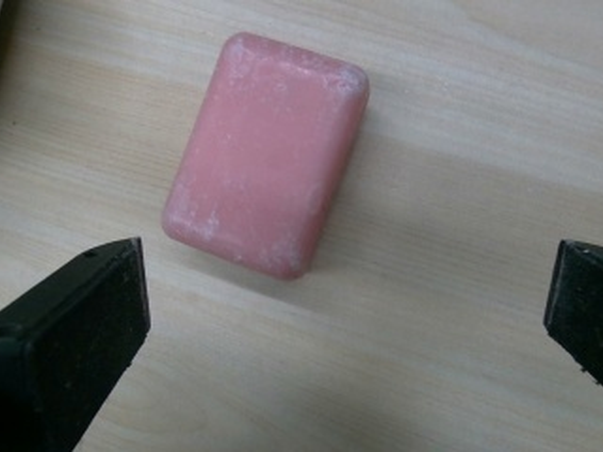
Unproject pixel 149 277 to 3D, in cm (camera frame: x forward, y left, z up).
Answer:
(17.0, 6.3, -2.1)

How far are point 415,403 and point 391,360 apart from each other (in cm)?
1.8

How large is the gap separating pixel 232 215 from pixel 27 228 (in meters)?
0.107

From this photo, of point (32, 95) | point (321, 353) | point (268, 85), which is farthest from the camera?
point (32, 95)

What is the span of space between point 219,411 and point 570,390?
0.433 feet

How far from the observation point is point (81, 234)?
6.91 inches

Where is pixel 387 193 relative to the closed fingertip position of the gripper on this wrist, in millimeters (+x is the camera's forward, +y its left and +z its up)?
(46, -22, 19)

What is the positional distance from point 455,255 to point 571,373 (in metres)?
0.059

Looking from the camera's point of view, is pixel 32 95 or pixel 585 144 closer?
pixel 585 144

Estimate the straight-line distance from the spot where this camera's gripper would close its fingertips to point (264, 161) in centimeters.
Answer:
4.2

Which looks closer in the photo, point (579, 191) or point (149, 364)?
point (579, 191)

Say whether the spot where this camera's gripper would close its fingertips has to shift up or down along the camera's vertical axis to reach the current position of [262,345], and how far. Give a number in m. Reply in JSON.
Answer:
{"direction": "down", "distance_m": 0.041}

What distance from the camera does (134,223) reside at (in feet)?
0.565

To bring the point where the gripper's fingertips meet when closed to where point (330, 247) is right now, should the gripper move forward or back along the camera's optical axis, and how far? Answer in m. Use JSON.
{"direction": "forward", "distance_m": 0.048}

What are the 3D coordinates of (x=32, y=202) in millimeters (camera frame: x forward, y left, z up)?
(180, 117, 10)

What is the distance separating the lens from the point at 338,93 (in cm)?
13.2

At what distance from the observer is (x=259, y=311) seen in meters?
0.163

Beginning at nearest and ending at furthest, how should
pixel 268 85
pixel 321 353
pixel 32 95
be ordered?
pixel 268 85 < pixel 321 353 < pixel 32 95

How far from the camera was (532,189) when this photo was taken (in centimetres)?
15.0

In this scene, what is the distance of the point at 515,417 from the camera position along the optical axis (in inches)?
5.83

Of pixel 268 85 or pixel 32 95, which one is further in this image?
pixel 32 95

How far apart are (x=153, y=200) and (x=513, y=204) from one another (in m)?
0.142

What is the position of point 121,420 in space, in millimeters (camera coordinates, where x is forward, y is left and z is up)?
(170, 74, -81)

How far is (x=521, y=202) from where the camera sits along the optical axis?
0.151 meters

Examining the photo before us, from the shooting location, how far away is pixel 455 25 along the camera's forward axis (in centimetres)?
15.7

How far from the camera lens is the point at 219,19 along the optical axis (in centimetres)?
17.1

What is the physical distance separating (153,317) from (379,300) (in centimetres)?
9.2
